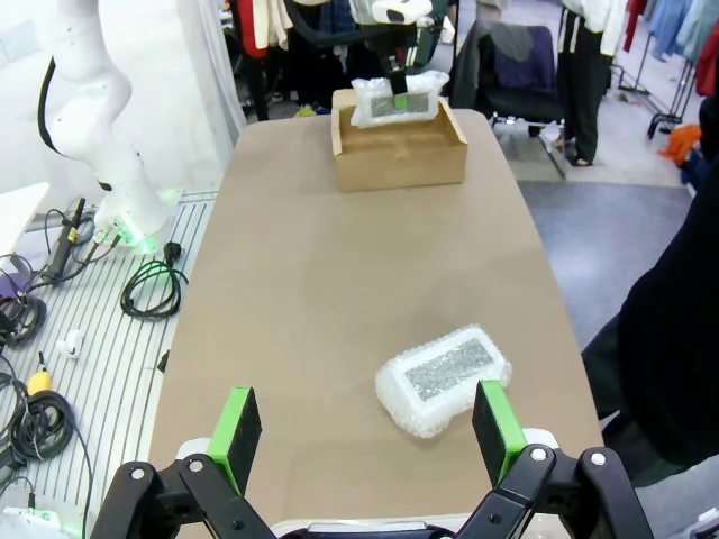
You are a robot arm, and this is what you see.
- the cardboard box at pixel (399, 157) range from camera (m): 0.707
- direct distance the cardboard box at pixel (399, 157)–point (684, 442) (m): 0.698
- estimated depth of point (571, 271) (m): 1.734
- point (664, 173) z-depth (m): 2.173
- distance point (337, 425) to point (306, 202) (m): 0.422
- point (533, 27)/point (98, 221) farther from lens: point (533, 27)
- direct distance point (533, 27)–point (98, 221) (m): 2.292
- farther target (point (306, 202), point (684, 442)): point (306, 202)
